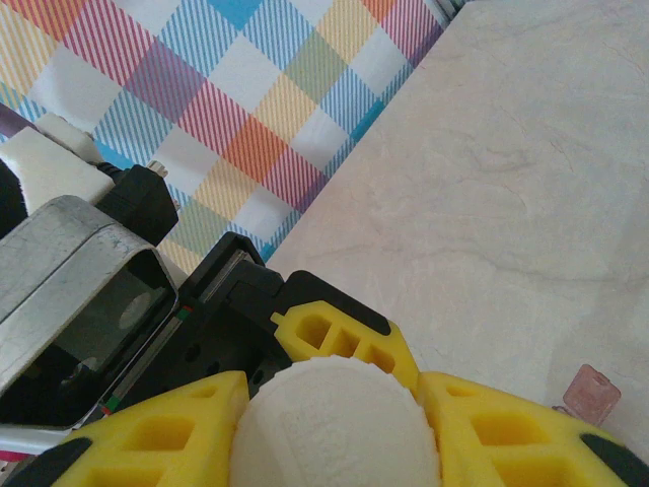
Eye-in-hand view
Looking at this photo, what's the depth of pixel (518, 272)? 38.1 cm
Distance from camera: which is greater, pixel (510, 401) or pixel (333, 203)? pixel (333, 203)
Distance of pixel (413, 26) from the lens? 72.0 cm
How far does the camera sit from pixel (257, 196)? 73.6 cm
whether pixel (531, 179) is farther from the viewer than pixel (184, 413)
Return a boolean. true
